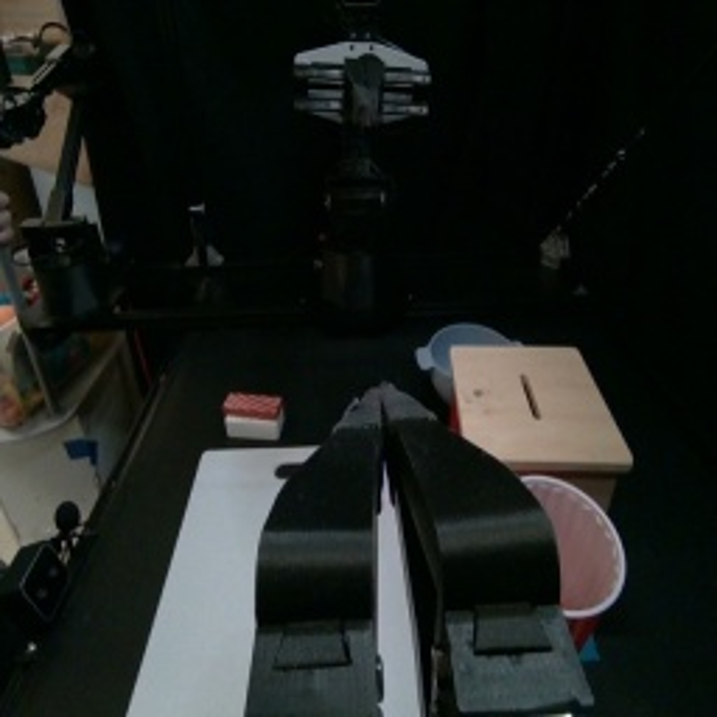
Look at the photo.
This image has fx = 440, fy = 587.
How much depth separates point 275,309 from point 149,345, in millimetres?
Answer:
160mm.
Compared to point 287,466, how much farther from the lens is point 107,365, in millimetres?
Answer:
487mm.
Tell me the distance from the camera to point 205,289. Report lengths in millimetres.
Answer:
882mm.
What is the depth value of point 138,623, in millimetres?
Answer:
405mm.
